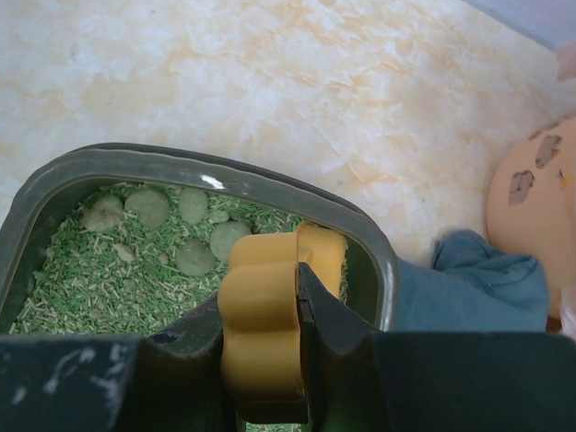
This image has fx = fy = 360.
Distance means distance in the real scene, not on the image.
The distance separating the spot at x=324, y=75 and the spot at x=435, y=386 is roughly 358 millimetres.
The spot at x=43, y=246 appears at a camera distance of 241 millimetres.
The z-distance from the camera to the spot at x=354, y=376 is 48 millimetres.
The extra depth of the spot at x=324, y=75 over the spot at x=566, y=365 is 322 millimetres.
